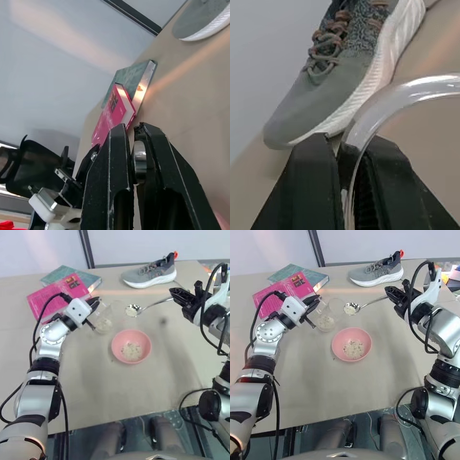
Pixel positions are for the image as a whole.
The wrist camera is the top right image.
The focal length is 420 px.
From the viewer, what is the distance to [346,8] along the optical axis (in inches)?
19.27

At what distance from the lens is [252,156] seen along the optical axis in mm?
516

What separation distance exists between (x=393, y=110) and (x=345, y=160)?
14 millimetres

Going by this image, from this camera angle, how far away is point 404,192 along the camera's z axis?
0.073 meters

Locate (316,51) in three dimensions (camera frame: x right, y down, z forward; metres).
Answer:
(-0.031, -0.070, 0.455)

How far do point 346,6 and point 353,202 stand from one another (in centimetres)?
43.2

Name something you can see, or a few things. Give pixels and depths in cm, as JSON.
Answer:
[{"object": "handle", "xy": [431, 94], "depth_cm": 9.2}]

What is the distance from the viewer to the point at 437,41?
1.445ft

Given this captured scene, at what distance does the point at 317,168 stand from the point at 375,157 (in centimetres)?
1.2

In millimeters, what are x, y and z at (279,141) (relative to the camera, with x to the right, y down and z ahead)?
(-62, 25, 399)

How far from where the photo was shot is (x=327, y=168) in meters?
0.076

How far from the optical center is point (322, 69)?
1.466ft

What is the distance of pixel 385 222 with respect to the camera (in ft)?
0.222

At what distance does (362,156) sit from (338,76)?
1.084 ft

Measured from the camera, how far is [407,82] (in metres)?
0.091
